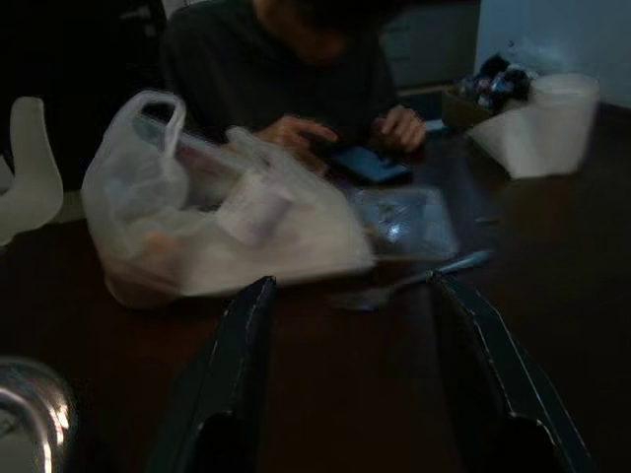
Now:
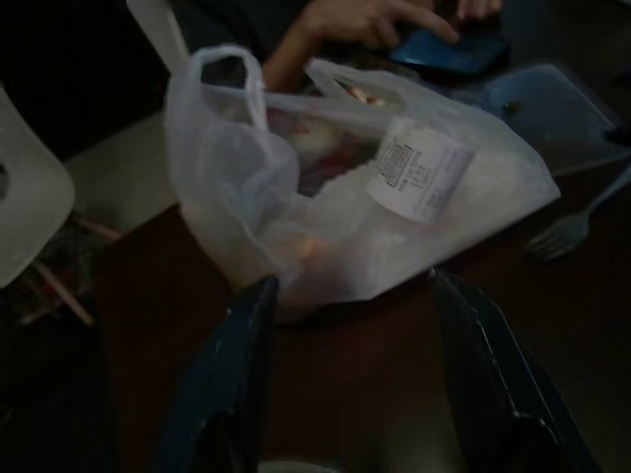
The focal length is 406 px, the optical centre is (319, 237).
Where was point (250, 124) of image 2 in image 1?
[162, 150]
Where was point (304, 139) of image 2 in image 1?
[210, 180]
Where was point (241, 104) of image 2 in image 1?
[161, 136]
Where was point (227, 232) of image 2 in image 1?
[102, 211]
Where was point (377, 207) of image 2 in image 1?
[216, 224]
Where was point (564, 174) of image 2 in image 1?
[392, 258]
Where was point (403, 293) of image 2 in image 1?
[227, 307]
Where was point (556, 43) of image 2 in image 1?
[444, 177]
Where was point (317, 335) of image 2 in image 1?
[147, 320]
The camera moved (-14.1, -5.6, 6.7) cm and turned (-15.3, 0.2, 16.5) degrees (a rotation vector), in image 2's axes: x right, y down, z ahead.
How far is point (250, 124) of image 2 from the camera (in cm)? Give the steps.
Match in image 1: (162, 150)
Lens distortion: small
Without the rotation = (162, 150) rotated by (15.3, -0.2, -16.5) degrees = (111, 83)
Shift in x = 111 - 250 = -139 px
Pixels from centre = 111 - 319 = -208 px
Depth = (focal length * move right - pixels from centre * move ahead) / shift = (406 * (-14.1) - (-208) * 6.7) / (-139) = (-5724.6 - (-1393.6)) / (-139) = -4331 / (-139) = 31.2 cm
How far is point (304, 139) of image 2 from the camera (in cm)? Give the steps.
Match in image 1: (210, 180)
Lens distortion: small
Without the rotation = (210, 180) rotated by (15.3, -0.2, -16.5) degrees = (173, 101)
Shift in x = 173 - 304 = -131 px
Pixels from centre = 173 - 319 = -146 px
Depth = (focal length * move right - pixels from centre * move ahead) / shift = (406 * (-14.1) - (-146) * 6.7) / (-131) = (-5724.6 - (-978.2)) / (-131) = -4746.4 / (-131) = 36.2 cm
